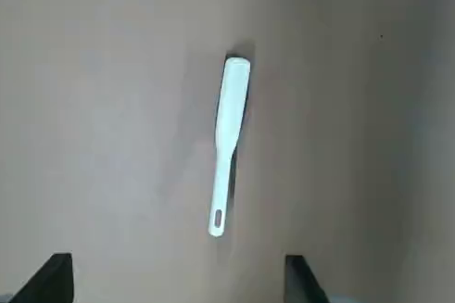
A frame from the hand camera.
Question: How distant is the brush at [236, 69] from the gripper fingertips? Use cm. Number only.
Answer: 41.8

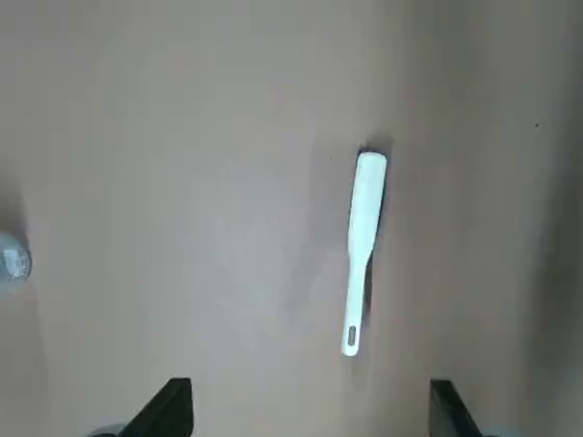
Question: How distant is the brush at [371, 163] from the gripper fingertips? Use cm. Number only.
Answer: 41.1

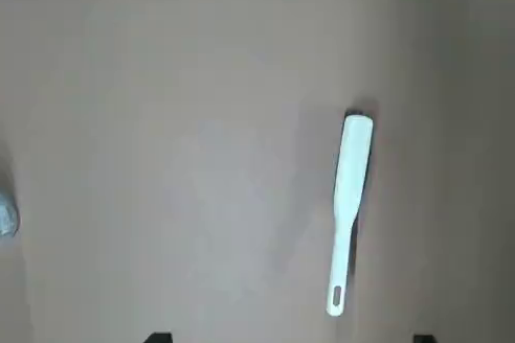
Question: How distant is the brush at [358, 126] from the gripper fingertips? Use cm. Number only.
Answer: 42.1

